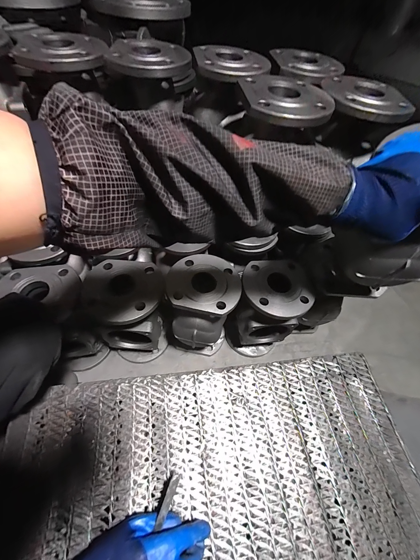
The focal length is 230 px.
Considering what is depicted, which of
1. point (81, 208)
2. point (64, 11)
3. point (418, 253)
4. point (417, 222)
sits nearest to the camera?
point (81, 208)

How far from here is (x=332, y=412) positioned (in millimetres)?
445

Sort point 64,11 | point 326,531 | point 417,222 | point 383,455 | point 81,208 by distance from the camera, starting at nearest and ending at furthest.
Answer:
point 81,208 → point 417,222 → point 326,531 → point 383,455 → point 64,11

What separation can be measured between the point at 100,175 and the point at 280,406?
1.565 ft

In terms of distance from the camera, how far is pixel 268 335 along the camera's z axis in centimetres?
63.7

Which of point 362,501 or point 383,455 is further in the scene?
point 383,455

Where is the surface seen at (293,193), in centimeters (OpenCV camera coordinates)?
(7.0, -7.3, 20.3)

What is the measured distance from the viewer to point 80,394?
41.6 centimetres

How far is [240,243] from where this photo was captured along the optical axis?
0.544 metres

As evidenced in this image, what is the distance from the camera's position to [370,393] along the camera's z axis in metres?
0.468

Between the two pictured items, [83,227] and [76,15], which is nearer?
[83,227]

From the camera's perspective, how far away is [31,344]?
28.9cm

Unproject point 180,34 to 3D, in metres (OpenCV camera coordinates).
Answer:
(-0.074, -0.611, 0.605)

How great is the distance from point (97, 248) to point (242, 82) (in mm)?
406

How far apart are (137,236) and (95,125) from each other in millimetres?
73

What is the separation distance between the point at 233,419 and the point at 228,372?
0.084 meters

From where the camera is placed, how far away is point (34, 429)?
38.2 cm

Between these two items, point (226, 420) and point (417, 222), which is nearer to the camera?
point (417, 222)

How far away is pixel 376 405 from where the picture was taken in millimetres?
455

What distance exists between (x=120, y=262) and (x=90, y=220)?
0.388 metres

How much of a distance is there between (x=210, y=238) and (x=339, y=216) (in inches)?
5.09

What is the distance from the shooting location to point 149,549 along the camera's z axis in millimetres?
283

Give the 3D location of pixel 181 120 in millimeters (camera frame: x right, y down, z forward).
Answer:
(-23, -123, 186)
